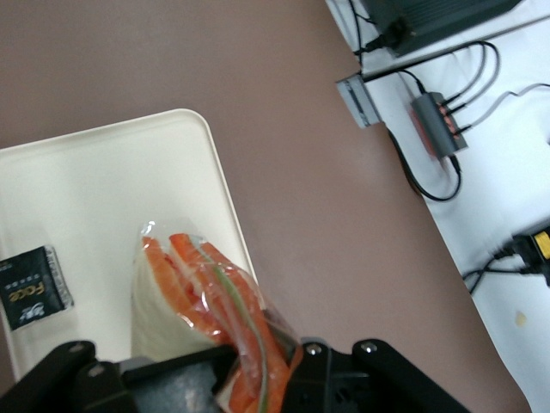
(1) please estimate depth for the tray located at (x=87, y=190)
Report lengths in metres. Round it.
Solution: 0.39 m.
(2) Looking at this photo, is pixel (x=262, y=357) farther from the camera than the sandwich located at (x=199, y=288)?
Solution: Nope.
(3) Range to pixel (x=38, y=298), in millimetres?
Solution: 340 mm.
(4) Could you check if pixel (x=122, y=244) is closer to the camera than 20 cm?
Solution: Nope.
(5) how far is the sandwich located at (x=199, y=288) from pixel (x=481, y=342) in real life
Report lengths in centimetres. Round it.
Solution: 46 cm.
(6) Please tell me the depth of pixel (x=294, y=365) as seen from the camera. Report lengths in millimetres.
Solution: 97 mm.
